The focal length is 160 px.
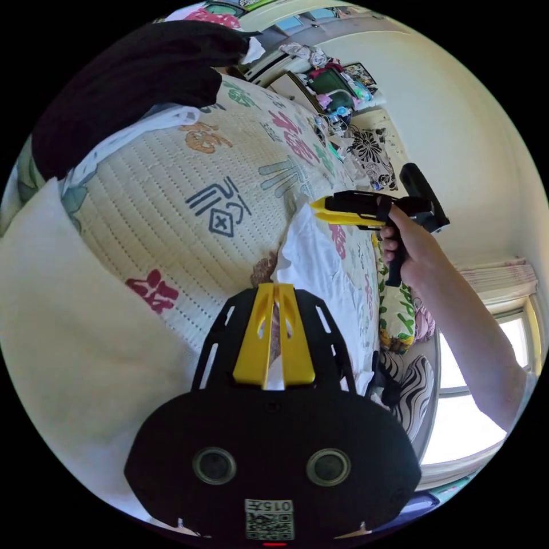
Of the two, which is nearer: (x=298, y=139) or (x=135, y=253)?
(x=135, y=253)

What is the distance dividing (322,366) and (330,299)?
257 millimetres

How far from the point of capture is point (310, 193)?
0.303 meters

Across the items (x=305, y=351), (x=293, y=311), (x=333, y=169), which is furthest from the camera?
(x=333, y=169)

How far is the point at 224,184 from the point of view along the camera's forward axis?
14.5cm

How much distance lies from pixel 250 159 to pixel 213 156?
0.061 m

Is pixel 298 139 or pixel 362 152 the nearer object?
pixel 298 139

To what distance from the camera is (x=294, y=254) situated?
8.99 inches

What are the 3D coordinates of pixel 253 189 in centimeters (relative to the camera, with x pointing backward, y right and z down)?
(-17.8, -2.7, -11.2)

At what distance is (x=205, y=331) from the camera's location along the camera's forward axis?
123mm

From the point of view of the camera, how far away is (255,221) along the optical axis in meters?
0.177

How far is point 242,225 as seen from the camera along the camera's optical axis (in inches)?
6.35

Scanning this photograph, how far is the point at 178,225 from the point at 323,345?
134mm

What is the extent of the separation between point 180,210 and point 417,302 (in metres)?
1.332

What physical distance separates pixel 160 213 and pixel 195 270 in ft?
0.181

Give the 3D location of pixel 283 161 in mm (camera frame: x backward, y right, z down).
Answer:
(-236, 14, -207)

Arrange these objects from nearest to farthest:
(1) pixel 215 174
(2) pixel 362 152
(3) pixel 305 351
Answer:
(3) pixel 305 351, (1) pixel 215 174, (2) pixel 362 152

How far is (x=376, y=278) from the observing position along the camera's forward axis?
92.7 cm

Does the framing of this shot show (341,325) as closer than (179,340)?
No

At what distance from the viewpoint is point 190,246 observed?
4.70 inches

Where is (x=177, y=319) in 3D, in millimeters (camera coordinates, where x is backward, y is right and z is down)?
(-107, -75, 30)

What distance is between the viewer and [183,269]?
0.114 meters

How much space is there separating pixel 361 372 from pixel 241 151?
0.672 m
